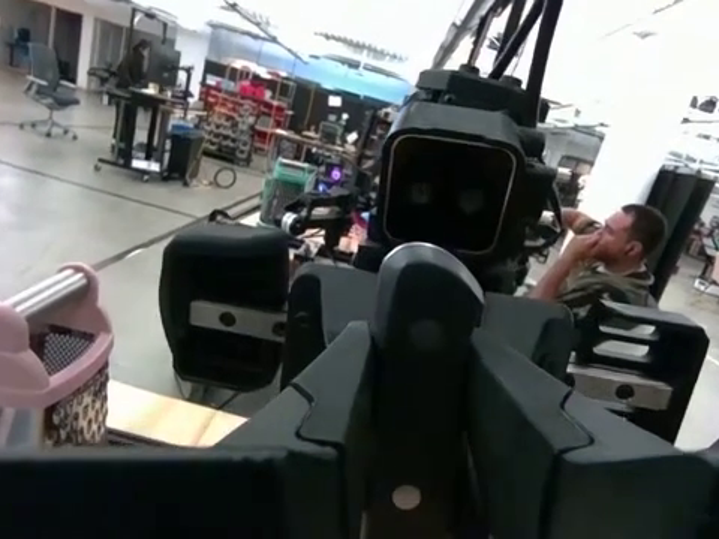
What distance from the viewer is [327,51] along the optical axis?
426.2 centimetres

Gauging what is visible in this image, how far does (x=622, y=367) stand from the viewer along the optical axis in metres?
0.173

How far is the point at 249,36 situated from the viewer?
437.4cm

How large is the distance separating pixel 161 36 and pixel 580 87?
3.757 meters

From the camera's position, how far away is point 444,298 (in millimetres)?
89

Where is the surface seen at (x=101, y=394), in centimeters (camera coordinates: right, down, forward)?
(-21.9, 10.6, 41.5)

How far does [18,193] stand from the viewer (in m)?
3.444

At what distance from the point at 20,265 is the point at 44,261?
118 mm

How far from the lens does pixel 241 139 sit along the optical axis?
4.500m

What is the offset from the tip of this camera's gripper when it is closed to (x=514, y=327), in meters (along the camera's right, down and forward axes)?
(0.034, -0.003, 0.038)

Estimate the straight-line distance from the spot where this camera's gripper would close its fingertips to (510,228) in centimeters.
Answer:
9.0

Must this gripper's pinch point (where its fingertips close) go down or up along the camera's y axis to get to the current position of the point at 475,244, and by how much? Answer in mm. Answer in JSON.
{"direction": "up", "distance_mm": 30}

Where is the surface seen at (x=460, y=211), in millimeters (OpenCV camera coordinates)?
(38, -21, 180)

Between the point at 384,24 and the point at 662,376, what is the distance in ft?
14.464

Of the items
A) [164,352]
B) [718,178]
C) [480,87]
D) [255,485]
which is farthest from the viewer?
[718,178]

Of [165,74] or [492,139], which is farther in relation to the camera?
[165,74]

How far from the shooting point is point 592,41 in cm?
404.6

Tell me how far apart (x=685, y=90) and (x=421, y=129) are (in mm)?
4803

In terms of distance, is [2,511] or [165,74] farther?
[165,74]

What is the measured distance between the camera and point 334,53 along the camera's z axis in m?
4.255

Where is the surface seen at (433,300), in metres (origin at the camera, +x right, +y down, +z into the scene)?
(0.014, 0.006, 0.089)

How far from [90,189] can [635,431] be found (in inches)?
173.59

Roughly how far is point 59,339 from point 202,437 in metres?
0.286

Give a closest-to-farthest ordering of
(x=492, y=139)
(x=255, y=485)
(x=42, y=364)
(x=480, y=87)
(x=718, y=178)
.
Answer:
(x=255, y=485) → (x=492, y=139) → (x=480, y=87) → (x=42, y=364) → (x=718, y=178)

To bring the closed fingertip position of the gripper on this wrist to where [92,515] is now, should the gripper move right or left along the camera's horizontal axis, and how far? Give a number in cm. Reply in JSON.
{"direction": "left", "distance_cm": 3.4}

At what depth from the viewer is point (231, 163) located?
4.650 metres

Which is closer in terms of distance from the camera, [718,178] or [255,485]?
[255,485]
